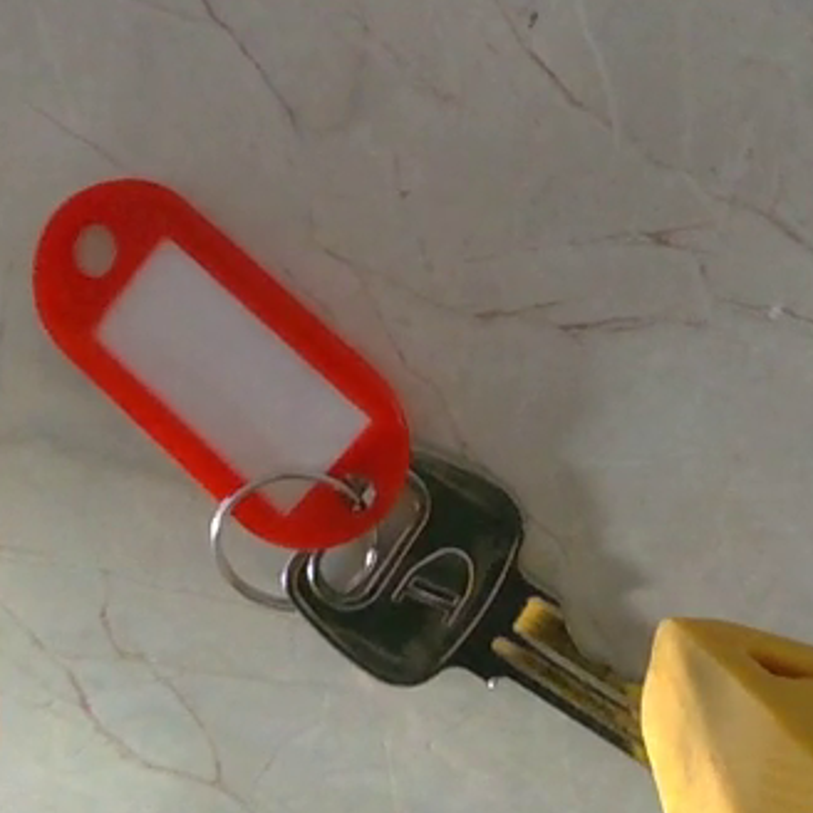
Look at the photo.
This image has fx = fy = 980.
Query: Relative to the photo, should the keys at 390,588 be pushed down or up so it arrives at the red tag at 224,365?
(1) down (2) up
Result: 2
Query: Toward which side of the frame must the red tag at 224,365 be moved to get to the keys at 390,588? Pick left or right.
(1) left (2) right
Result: 2
